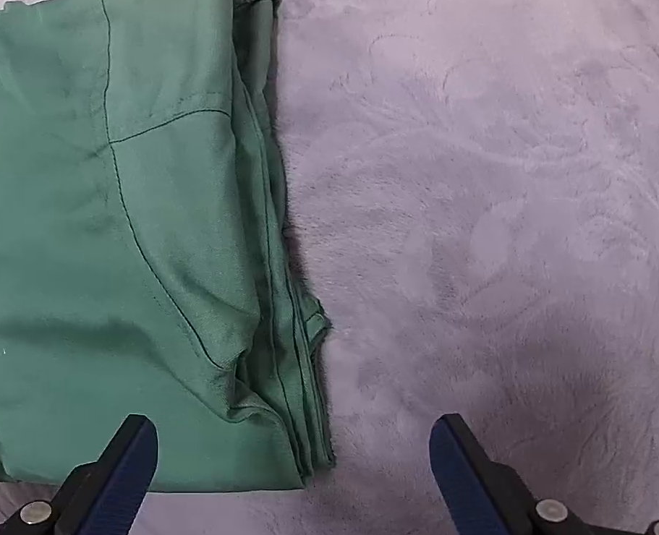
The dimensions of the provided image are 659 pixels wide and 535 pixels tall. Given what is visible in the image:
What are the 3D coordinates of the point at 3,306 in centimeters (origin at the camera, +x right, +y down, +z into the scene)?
(-17.7, 1.8, 19.5)

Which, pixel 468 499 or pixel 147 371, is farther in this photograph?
pixel 147 371

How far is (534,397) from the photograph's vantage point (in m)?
0.155

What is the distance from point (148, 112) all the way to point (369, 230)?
0.355ft

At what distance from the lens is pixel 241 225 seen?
0.165 metres

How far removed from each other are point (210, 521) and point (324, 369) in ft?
0.343

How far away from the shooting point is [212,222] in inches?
6.35

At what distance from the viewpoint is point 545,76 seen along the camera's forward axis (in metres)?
0.164

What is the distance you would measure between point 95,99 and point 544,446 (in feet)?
0.838

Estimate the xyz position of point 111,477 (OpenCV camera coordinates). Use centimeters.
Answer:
(-4.5, 4.3, 7.7)

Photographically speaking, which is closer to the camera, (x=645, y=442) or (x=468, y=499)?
(x=468, y=499)

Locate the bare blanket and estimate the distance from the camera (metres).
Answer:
[593, 174], 0.155 metres

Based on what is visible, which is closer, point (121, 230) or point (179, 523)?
point (121, 230)

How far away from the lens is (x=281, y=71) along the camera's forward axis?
20.0cm

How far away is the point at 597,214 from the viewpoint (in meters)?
0.153

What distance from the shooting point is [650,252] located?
0.475 feet

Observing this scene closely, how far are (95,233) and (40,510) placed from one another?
0.144 m

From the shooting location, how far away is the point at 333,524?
180mm
